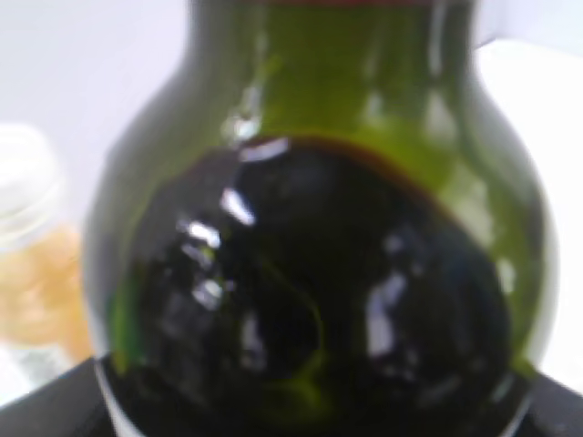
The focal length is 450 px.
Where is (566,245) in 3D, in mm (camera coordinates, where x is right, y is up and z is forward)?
(223, -33, 370)

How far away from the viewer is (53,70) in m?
0.344

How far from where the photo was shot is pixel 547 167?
46.0 centimetres

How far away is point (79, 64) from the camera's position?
1.161 feet

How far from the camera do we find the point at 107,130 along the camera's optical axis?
15.53 inches

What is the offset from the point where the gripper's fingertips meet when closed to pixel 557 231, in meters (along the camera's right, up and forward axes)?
(0.222, 0.010, 0.266)

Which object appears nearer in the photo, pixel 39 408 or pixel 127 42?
pixel 39 408

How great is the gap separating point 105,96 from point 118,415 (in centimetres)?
35.6

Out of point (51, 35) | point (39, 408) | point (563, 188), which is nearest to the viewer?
point (39, 408)

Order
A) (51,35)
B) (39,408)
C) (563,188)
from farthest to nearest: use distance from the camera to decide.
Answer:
(563,188), (51,35), (39,408)

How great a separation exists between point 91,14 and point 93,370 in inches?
13.26

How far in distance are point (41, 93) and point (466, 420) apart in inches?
14.54

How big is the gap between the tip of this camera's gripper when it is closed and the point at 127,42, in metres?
0.333

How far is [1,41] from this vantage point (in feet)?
1.025

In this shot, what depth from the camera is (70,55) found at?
0.347 meters

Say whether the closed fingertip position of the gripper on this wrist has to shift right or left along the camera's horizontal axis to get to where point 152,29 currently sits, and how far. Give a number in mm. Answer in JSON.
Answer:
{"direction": "left", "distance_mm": 122}

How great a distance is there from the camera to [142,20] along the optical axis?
0.373 m

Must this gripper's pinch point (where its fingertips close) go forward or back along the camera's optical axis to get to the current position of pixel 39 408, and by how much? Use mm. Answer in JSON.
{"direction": "back", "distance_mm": 51}

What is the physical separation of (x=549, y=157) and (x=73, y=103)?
18.19 inches

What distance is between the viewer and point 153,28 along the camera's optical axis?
382 mm

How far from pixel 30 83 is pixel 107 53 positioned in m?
0.062

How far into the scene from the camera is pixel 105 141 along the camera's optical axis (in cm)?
39.6

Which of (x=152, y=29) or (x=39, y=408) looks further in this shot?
(x=152, y=29)

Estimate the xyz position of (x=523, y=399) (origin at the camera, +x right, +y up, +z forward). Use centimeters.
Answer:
(3.6, -3.1, 7.2)

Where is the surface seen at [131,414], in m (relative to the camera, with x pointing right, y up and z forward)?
(-0.029, -0.037, 0.080)
